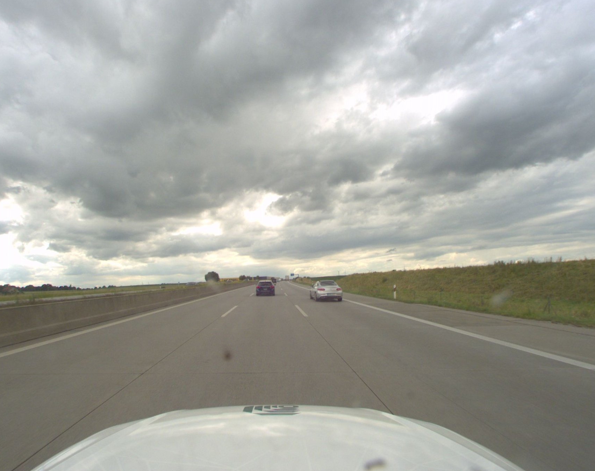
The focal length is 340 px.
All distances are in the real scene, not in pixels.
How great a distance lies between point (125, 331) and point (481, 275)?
54274mm

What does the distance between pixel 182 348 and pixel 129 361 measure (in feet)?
4.49

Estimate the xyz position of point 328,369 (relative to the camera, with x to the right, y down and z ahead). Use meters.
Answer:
(0.49, 2.23, 5.56)

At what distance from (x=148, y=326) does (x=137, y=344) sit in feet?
11.2

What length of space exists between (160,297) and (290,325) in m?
11.2

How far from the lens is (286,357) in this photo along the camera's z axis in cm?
642

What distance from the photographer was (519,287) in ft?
135

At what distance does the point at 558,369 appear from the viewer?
221 inches

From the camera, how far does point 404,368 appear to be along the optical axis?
5.68 m

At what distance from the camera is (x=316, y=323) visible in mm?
11523

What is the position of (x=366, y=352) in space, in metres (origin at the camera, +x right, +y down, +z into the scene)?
(1.39, 2.38, 6.94)

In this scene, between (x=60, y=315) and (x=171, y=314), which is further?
(x=171, y=314)

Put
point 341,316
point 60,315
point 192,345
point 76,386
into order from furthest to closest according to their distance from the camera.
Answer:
1. point 341,316
2. point 60,315
3. point 192,345
4. point 76,386

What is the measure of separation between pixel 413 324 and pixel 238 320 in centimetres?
605

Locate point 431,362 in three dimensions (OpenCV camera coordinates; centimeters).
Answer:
(237, 225, 609)

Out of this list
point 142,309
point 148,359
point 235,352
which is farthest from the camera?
point 142,309

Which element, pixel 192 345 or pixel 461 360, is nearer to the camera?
pixel 461 360

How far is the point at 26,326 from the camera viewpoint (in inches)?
321

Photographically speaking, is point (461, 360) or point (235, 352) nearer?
point (461, 360)

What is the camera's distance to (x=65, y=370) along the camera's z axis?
17.5 ft

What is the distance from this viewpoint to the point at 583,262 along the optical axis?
130 feet

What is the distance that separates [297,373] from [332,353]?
5.48ft

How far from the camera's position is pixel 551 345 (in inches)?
302
